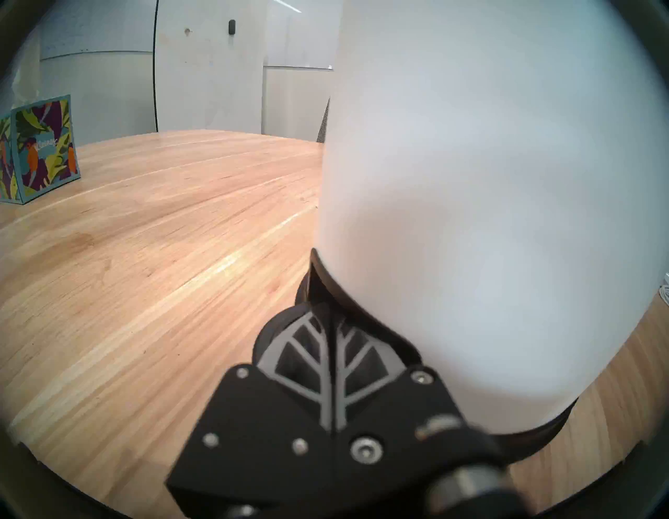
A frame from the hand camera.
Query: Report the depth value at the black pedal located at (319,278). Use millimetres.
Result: Approximately 109 mm
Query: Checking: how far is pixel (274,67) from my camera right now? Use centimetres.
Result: Approximately 250 cm
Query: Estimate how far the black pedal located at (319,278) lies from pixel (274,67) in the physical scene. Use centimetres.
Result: Approximately 317 cm
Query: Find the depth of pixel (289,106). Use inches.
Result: Approximately 103 in
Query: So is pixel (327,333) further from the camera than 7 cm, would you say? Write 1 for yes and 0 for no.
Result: 1
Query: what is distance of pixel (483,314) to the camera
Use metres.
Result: Approximately 0.06 m
